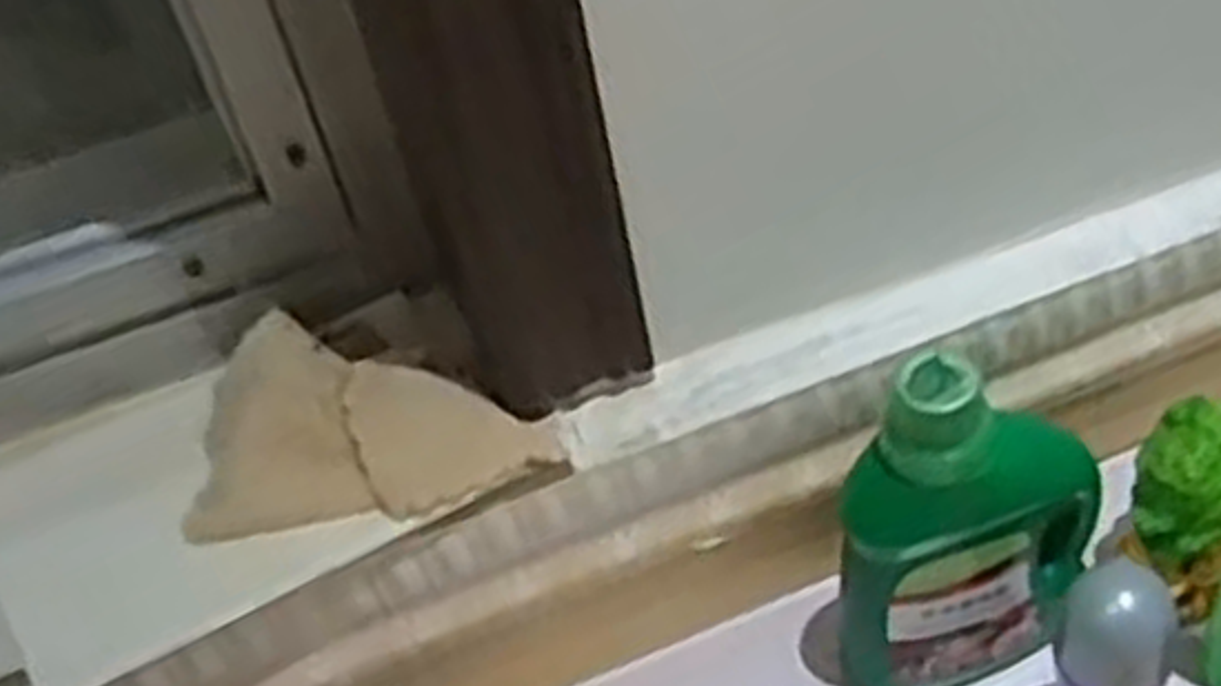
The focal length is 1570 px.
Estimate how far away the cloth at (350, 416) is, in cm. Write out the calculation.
Edges: (204, 454), (567, 454)
Real size: about 14.1 cm
Size in the image = 567 - 204 = 363 px
Distance = focal length * real size / size in the image = 1570 * 14.1 / 363 = 61.0 cm
